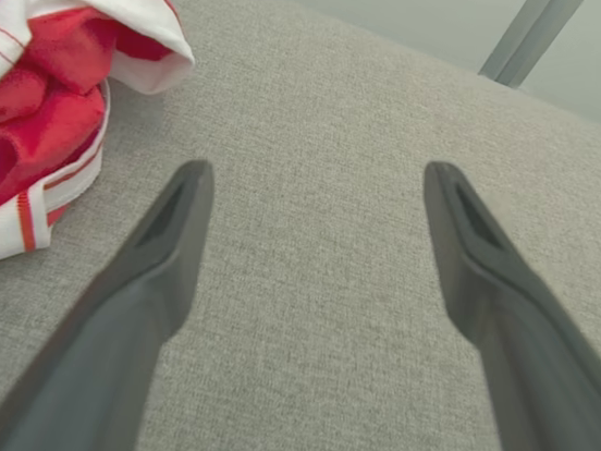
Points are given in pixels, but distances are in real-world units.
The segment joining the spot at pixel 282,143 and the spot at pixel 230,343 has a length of 0.117 m.
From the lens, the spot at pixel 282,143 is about 0.280 m away.
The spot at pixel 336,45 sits 0.388 m from the camera.
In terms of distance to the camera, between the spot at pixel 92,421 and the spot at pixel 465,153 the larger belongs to the spot at pixel 465,153.
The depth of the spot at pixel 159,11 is 0.196 m.
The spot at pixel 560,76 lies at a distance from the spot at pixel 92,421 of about 0.857 m.
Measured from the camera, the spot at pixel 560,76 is 0.772 m away.
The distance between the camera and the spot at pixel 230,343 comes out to 0.202 m.
